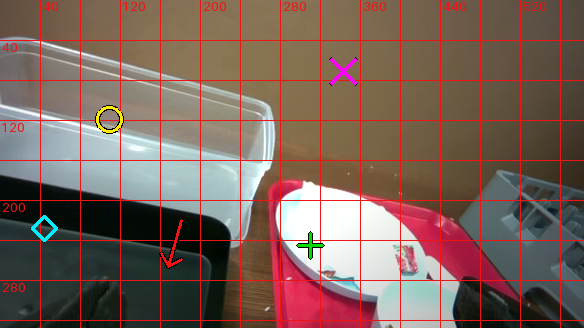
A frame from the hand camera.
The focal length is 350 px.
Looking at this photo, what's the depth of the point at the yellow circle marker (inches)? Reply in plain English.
Maybe 17.9 in.
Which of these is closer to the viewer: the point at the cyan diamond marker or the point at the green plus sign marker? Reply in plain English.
Should be the point at the cyan diamond marker.
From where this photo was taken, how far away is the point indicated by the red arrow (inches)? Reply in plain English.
Looks like 12.1 in.
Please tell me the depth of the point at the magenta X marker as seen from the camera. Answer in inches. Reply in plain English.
Looks like 22.8 in.
